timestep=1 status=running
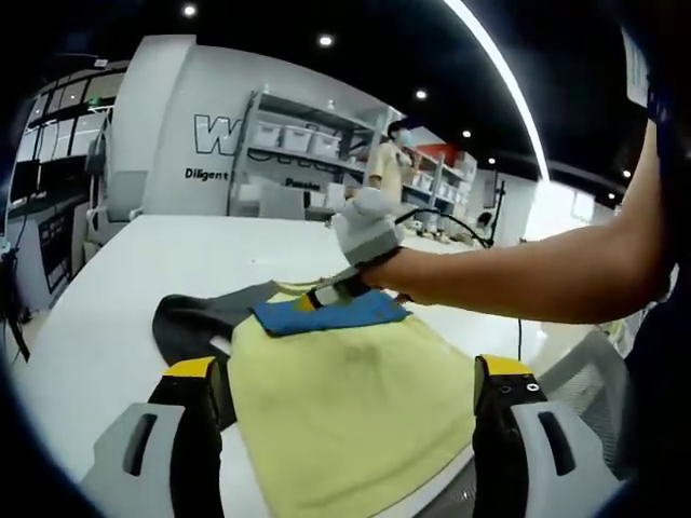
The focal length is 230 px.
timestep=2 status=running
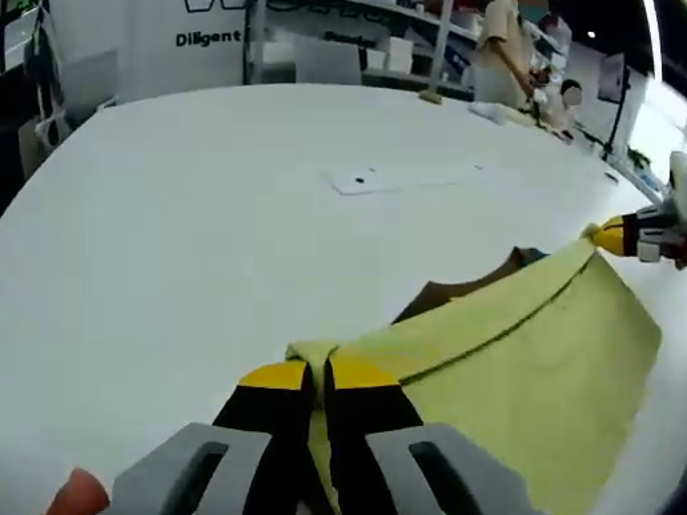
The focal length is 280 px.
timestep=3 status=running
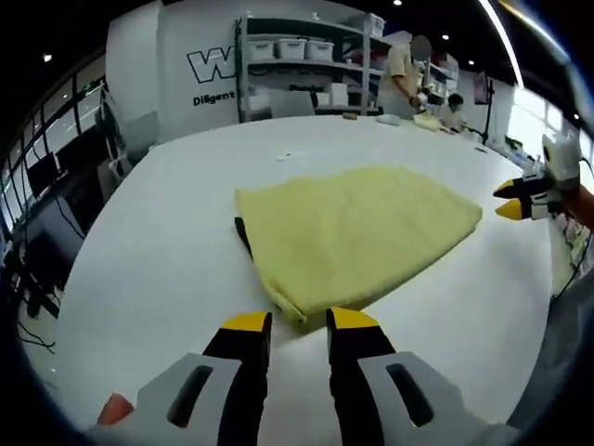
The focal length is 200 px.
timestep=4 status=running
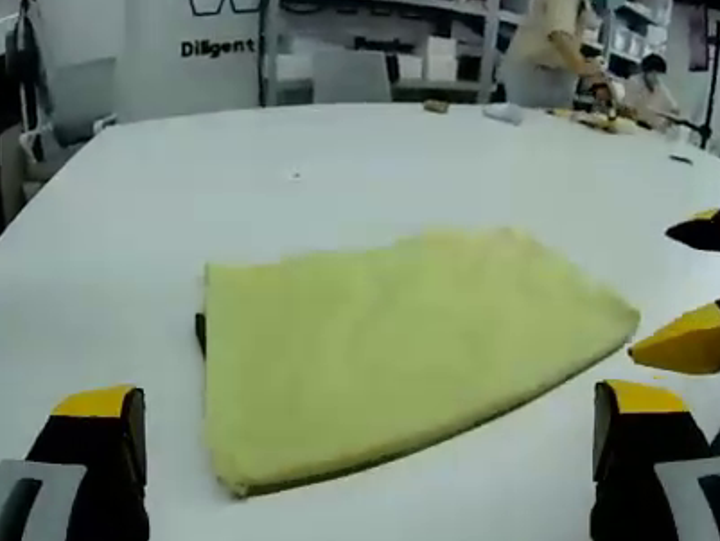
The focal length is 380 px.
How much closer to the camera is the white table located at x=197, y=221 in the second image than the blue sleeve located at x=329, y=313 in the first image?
18.2 cm.
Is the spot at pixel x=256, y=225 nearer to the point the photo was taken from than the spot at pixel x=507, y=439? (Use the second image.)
No.
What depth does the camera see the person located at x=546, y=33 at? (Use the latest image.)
Around 125.8 cm.
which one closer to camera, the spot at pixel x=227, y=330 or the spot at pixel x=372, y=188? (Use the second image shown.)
The spot at pixel x=227, y=330.
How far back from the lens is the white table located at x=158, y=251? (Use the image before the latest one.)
Around 19.8 cm.
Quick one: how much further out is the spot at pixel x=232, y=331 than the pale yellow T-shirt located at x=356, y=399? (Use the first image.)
Around 5.5 cm.
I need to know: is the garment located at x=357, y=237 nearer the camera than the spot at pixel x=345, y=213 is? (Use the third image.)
Yes.
